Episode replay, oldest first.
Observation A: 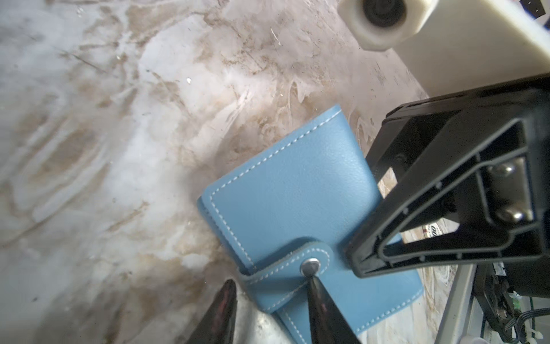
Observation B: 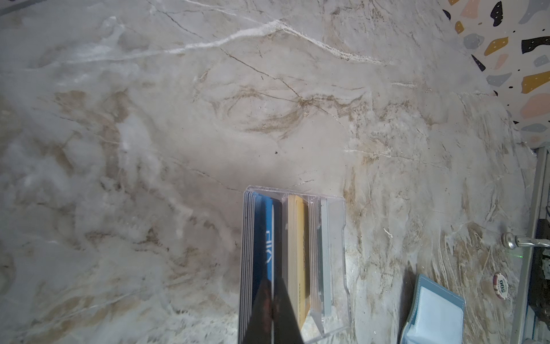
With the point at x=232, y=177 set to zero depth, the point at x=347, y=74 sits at 0.09 meters.
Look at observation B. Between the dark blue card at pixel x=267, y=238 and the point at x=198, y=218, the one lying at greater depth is the point at x=198, y=218.
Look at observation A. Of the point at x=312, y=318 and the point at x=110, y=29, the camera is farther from the point at x=110, y=29.
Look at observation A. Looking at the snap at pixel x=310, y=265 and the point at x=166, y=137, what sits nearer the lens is the snap at pixel x=310, y=265.
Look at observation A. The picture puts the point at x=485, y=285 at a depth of 0.25 meters.
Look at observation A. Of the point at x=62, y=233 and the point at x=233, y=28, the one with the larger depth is the point at x=233, y=28.
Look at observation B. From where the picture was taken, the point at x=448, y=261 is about 0.29 meters away.
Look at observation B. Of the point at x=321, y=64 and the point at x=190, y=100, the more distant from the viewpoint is the point at x=321, y=64.
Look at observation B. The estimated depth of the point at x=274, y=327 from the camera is 0.07 meters.
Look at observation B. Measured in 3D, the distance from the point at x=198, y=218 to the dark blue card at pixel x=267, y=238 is 0.08 meters.
